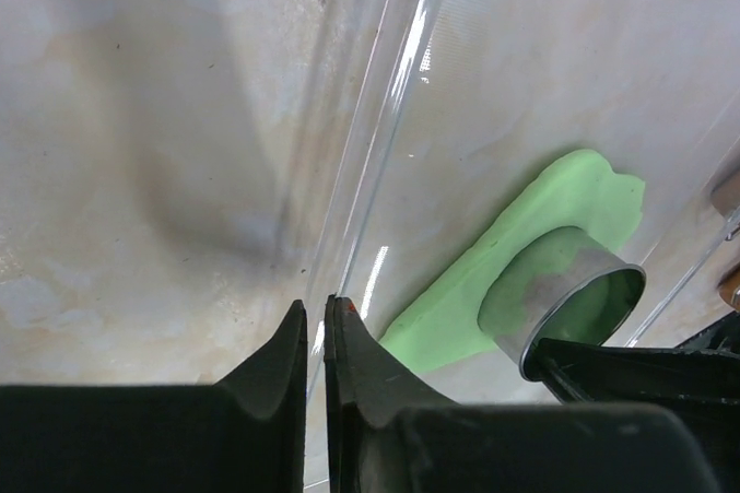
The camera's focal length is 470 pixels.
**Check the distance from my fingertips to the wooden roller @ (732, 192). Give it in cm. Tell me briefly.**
Looks like 27.3 centimetres.

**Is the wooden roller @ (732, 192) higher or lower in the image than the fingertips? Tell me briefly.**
The wooden roller @ (732, 192) is higher in the image.

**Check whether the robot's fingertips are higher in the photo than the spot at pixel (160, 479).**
Yes.

